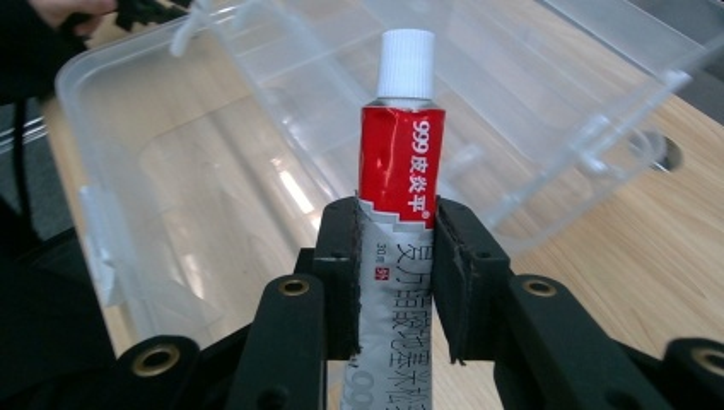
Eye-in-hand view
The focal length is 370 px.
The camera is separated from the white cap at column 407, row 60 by 9 centimetres.
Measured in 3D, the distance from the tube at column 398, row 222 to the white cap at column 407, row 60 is 4 centimetres.
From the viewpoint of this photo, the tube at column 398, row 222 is 9 centimetres away.
